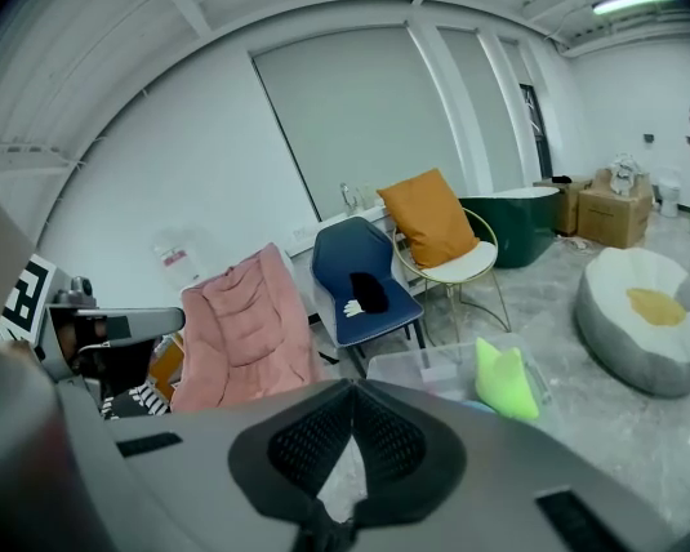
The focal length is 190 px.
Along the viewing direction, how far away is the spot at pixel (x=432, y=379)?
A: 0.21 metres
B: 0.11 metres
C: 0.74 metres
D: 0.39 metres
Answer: C
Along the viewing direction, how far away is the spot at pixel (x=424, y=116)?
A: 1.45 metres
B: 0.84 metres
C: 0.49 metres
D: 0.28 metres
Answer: A
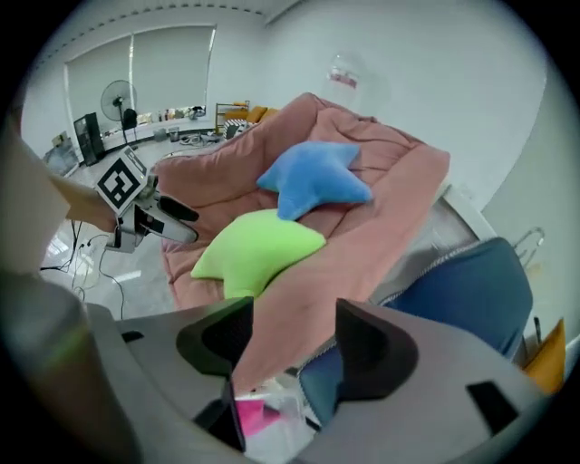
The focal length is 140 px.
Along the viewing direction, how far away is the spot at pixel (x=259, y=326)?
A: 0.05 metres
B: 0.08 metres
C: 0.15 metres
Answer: C
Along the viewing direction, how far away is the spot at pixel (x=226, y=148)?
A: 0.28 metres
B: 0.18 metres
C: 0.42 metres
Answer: C
